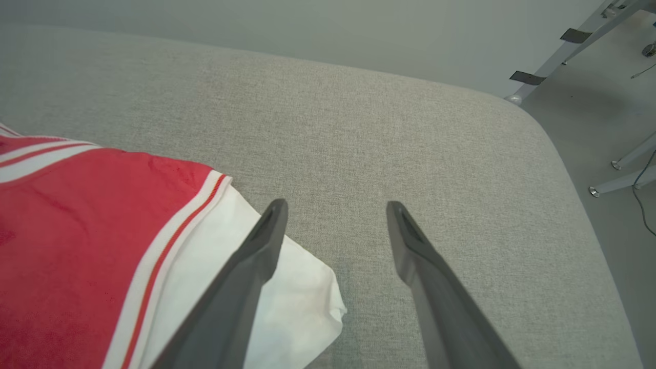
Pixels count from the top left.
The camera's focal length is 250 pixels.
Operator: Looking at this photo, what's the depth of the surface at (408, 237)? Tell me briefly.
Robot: Around 8.4 centimetres.
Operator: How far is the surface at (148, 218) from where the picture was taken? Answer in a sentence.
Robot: I'd estimate 15.2 centimetres.
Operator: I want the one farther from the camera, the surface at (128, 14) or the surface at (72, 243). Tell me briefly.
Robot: The surface at (128, 14), I'd say.
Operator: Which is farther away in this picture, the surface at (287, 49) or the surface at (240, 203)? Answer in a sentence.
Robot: That's the surface at (287, 49).
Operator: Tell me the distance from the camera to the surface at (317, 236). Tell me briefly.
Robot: Depth: 17.8 centimetres.
